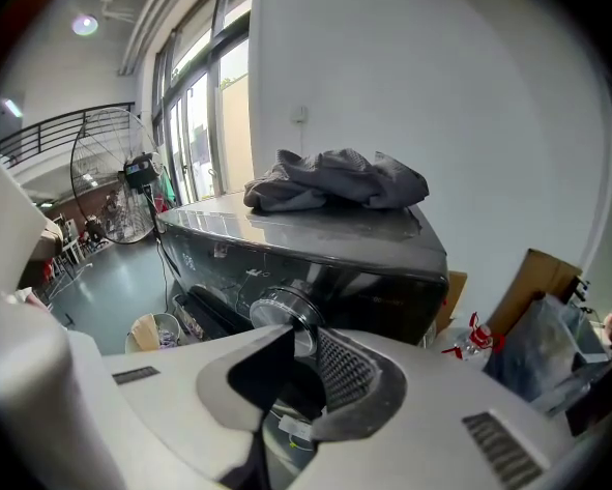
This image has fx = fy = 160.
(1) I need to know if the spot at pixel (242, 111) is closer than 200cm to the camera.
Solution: Yes.
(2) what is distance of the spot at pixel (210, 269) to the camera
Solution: Approximately 15.5cm.
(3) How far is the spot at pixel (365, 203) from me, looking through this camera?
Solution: Approximately 20.6cm.
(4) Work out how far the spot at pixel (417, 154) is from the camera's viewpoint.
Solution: Approximately 53.5cm.
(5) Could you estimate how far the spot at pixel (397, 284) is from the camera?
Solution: Approximately 7.7cm.
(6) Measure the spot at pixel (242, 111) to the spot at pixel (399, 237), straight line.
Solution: Approximately 175.5cm.
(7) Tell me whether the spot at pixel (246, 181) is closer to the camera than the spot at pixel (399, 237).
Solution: No.
